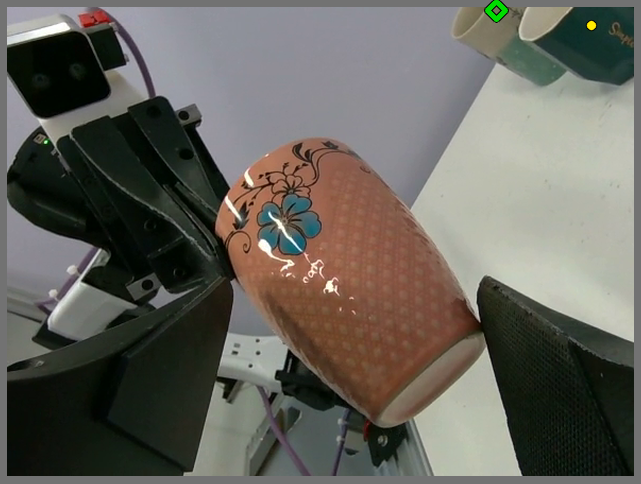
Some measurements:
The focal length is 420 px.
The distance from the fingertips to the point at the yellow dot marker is 371 mm.
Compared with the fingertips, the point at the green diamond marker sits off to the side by 159 mm right.
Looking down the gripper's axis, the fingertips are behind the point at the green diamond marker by 404 mm.
